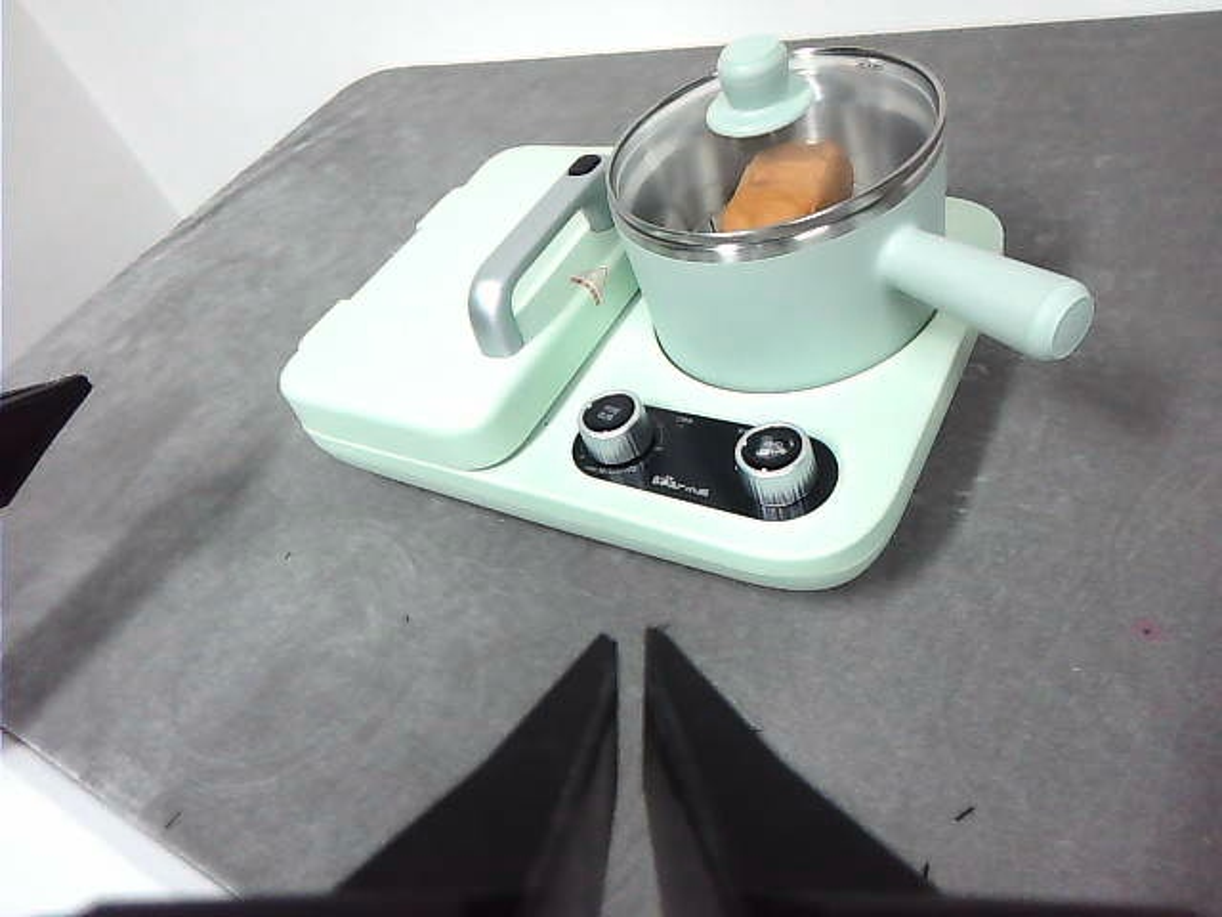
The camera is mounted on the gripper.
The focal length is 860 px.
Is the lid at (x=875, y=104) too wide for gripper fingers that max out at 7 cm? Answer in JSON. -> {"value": true}
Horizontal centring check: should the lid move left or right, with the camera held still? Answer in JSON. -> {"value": "left"}
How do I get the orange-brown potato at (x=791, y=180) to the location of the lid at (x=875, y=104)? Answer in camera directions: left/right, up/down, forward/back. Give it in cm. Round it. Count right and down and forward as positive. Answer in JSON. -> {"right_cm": 4, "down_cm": -4, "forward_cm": 1}
